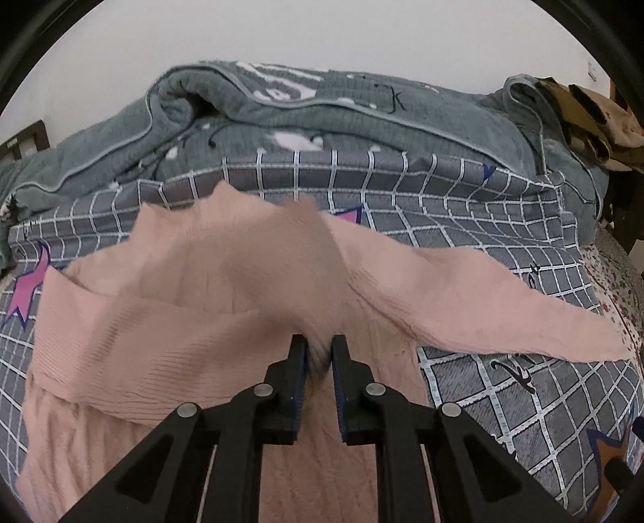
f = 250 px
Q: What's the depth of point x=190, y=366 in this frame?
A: Around 14.0 cm.
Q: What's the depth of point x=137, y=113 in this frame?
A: Around 24.9 cm.
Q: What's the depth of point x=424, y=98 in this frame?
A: Around 30.9 cm.
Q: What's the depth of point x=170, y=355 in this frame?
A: Around 14.0 cm.
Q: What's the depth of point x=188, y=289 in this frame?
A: Around 19.2 cm.
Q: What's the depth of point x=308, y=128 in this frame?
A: Around 27.3 cm.
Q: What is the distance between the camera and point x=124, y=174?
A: I'd estimate 25.3 cm.
